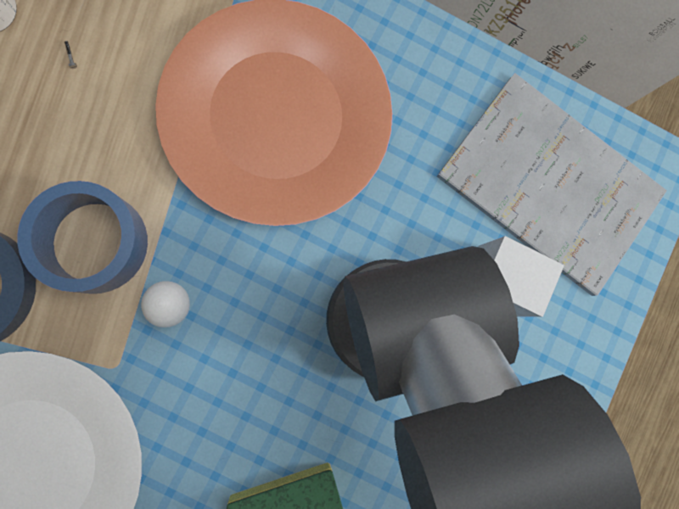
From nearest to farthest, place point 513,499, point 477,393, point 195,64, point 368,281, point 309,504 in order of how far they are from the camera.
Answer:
point 513,499, point 477,393, point 368,281, point 309,504, point 195,64

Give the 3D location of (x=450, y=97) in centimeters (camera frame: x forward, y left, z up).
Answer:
(57.8, -11.8, 16.7)

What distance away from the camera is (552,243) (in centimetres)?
56.0

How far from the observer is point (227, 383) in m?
0.522

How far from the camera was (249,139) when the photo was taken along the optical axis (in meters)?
0.546

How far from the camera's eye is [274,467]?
518 millimetres

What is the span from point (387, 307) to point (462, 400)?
0.075 m

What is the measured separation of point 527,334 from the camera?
0.557 metres

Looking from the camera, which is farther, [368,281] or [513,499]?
[368,281]

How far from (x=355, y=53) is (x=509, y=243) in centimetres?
24.7

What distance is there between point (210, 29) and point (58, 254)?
0.870ft

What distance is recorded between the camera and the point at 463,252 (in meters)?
0.376

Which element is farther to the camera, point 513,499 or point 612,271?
point 612,271

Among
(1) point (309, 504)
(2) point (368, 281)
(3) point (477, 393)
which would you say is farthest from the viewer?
(1) point (309, 504)

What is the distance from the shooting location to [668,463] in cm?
138.1

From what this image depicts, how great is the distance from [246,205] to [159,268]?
0.343 ft

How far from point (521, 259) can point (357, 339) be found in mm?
192

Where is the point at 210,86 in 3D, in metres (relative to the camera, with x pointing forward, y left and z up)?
(0.547, 0.129, 0.169)

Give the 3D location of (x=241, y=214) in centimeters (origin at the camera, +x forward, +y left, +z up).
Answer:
(52.4, 9.5, 3.9)

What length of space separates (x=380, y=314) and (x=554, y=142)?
344 mm

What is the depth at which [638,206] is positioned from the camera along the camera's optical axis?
22.61 inches

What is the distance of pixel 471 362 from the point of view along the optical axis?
1.029 feet
